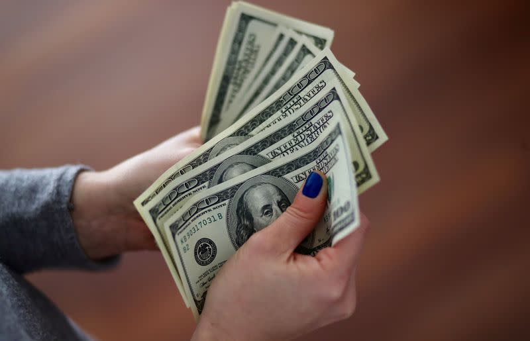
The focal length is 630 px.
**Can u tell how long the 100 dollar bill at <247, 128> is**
0.142 m

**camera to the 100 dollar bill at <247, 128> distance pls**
0.363 m

